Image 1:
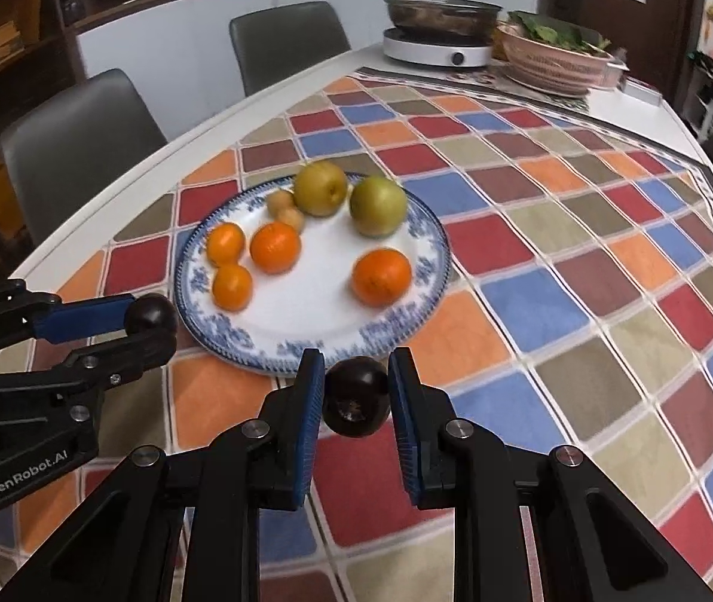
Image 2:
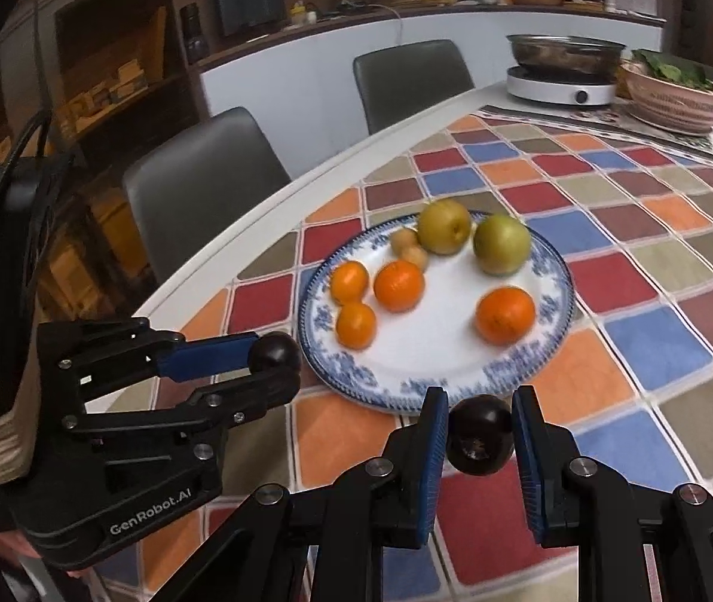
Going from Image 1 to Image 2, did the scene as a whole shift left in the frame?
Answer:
no
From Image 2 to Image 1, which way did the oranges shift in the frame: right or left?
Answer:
left
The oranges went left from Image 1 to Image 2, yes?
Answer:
no
